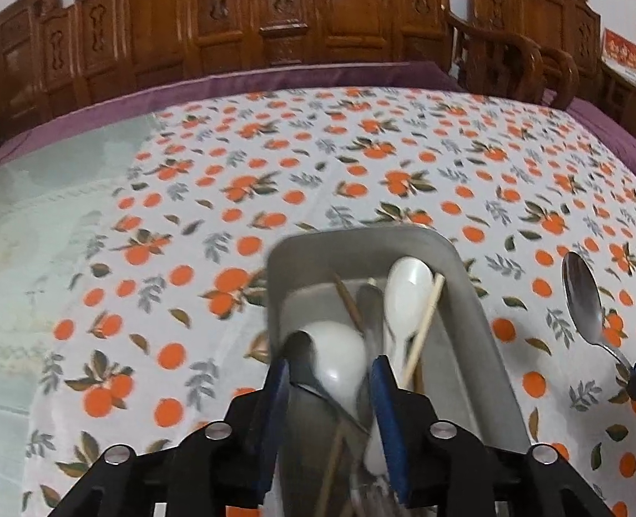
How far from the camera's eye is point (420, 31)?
0.993 m

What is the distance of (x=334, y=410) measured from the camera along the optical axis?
19.1 cm

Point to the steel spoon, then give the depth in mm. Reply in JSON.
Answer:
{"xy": [581, 292], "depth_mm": 130}

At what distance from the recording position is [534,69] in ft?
1.888

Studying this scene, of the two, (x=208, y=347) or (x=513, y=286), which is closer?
(x=208, y=347)

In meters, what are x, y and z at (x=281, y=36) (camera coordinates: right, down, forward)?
(-0.133, -0.766, 0.995)

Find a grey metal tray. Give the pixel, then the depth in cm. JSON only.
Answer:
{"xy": [471, 292], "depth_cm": 18.8}

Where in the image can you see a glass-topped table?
(26, 248)

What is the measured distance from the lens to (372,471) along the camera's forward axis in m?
0.144

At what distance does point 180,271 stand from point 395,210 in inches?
8.03

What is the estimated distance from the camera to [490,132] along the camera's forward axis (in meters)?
0.454

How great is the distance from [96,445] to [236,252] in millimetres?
192

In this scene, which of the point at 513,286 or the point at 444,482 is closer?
the point at 444,482

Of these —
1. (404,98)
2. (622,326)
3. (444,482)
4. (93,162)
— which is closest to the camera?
(444,482)

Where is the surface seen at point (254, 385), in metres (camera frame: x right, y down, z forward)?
(-0.041, 0.081, 0.206)

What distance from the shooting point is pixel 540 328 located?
0.225 metres

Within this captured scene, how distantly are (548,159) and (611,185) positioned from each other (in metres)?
0.123

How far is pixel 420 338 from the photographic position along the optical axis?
20.3cm

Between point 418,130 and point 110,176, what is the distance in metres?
0.429

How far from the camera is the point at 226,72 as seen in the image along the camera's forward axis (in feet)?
3.430
